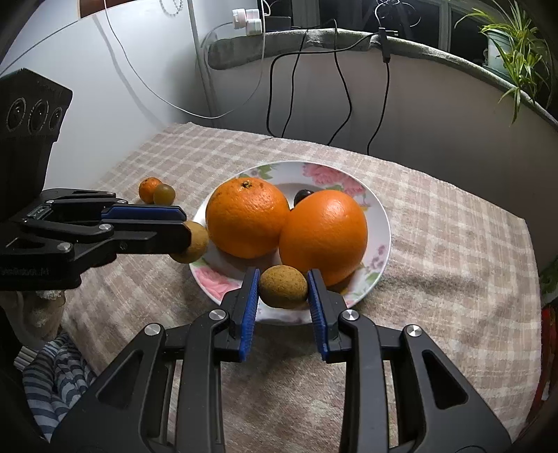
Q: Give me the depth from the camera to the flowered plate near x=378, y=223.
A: 177 mm
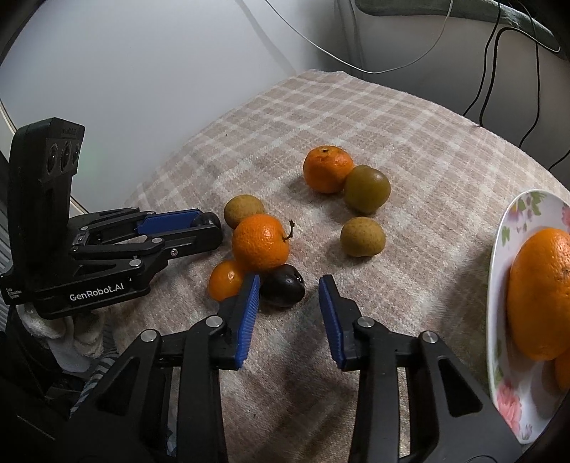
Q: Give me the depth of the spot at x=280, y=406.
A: 89 mm
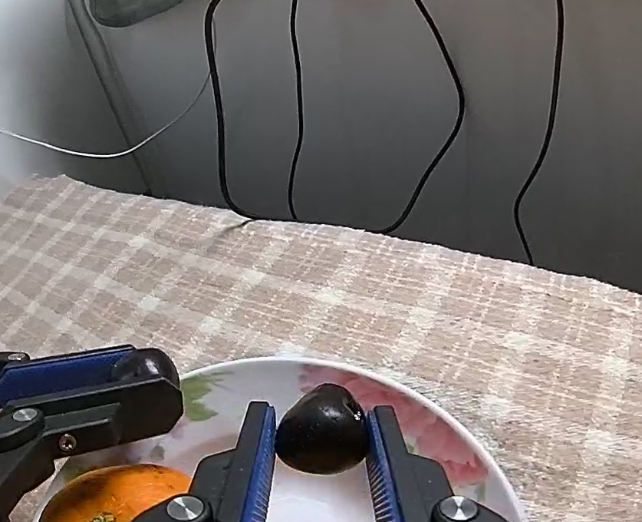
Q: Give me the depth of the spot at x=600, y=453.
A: 151 mm
